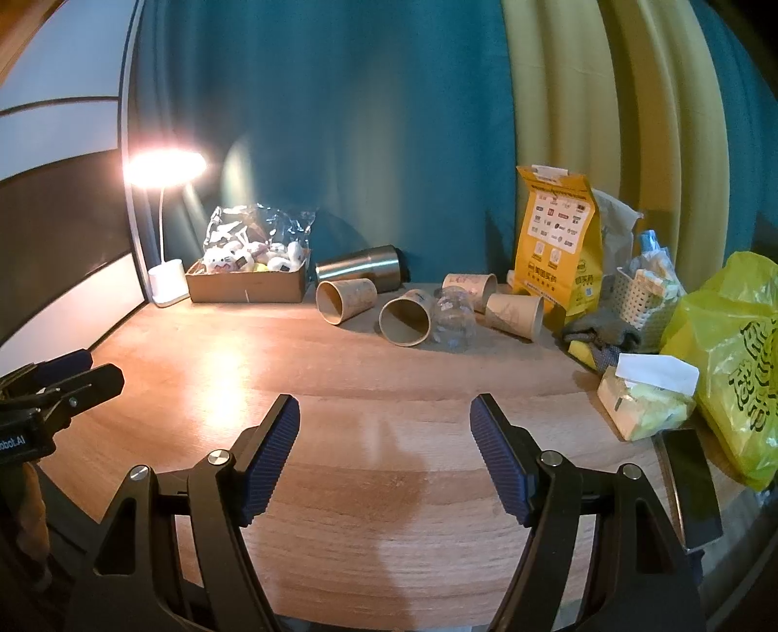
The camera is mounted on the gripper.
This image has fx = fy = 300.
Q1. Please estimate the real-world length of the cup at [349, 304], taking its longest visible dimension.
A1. 100 mm

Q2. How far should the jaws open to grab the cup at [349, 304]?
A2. 59 mm

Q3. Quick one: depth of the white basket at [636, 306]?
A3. 336 mm

